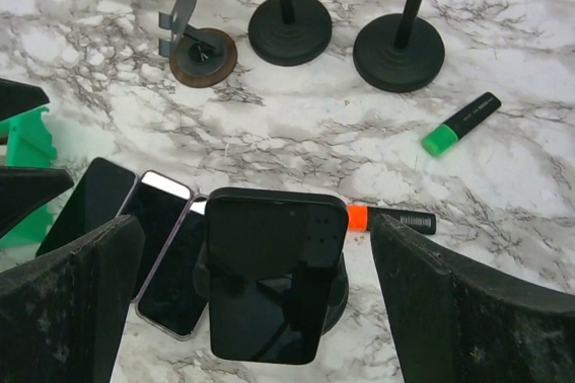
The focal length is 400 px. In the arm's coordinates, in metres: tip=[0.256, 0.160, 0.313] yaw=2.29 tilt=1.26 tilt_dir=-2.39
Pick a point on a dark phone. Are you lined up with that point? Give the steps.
Dark phone: pixel (274, 242)
Going straight down, the gripper lands at: (271, 253)
Offset right in the picture: about 0.003 m
Offset up in the picture: about 0.004 m
Picture right, in the arm's axes = (cos(yaw), sin(yaw)) = (cos(2.29), sin(2.29)) = (-0.659, 0.752)
Picture up, in the arm's axes = (-sin(yaw), cos(yaw)) = (-0.752, -0.659)
Move = offset right * picture right + offset up * picture up = 0.003 * (-0.659, 0.752) + 0.004 * (-0.752, -0.659) = (-0.005, 0.000) m
Target = tip + move = (0.256, 0.160) + (-0.005, 0.000) = (0.251, 0.160) m
Distance to move = sqrt((-0.005)^2 + 0.000^2) = 0.005 m
Lined up (within 0.02 m)? 0.005 < 0.02, so yes
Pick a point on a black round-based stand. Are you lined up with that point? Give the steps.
Black round-based stand: pixel (285, 45)
Going straight down, the gripper lands at: (271, 253)
Offset right in the picture: about -0.002 m
Offset up in the picture: about 0.309 m
Picture right, in the arm's axes = (cos(yaw), sin(yaw)) = (cos(2.29), sin(2.29)) = (-0.659, 0.752)
Picture up, in the arm's axes = (-sin(yaw), cos(yaw)) = (-0.752, -0.659)
Move = offset right * picture right + offset up * picture up = -0.002 * (-0.659, 0.752) + 0.309 * (-0.752, -0.659) = (-0.231, -0.205) m
Target = tip + move = (0.256, 0.160) + (-0.231, -0.205) = (0.025, -0.045) m
Distance to move = sqrt((-0.231)^2 + (-0.205)^2) = 0.309 m
Lined up (within 0.02 m)? 0.309 >= 0.02, so no
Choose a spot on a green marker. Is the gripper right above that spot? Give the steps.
Green marker: pixel (471, 116)
Going straight down, the gripper lands at: (271, 253)
Offset right in the picture: about 0.210 m
Offset up in the picture: about 0.191 m
Picture right, in the arm's axes = (cos(yaw), sin(yaw)) = (cos(2.29), sin(2.29)) = (-0.659, 0.752)
Picture up, in the arm's axes = (-sin(yaw), cos(yaw)) = (-0.752, -0.659)
Move = offset right * picture right + offset up * picture up = 0.210 * (-0.659, 0.752) + 0.191 * (-0.752, -0.659) = (-0.282, 0.032) m
Target = tip + move = (0.256, 0.160) + (-0.282, 0.032) = (-0.026, 0.192) m
Distance to move = sqrt((-0.282)^2 + 0.032^2) = 0.284 m
Lined up (within 0.02 m)? 0.284 >= 0.02, so no
